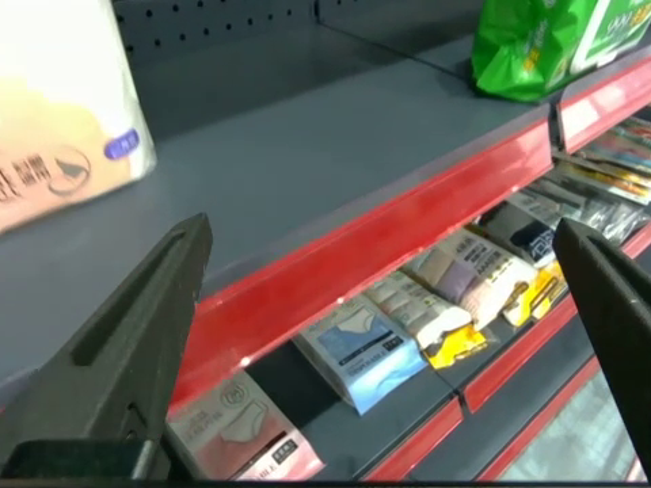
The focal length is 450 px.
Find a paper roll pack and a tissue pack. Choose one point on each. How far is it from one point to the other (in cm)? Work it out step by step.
Paper roll pack: at (34, 137), depth: about 23.2 cm
Tissue pack: at (357, 346), depth: about 63.1 cm
Offset across the image: about 25.8 cm
Depth offset = 63.1 - 23.2 = 39.9 cm
Straight-line distance = sqrt(offset across the image^2 + depth offset^2) = sqrt(25.8^2 + 39.9^2) = 47.5 cm
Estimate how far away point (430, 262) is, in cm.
74.6
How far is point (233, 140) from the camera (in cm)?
31.2
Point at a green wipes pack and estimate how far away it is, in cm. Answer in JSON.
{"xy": [544, 39], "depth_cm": 31.2}
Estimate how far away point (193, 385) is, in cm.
21.5
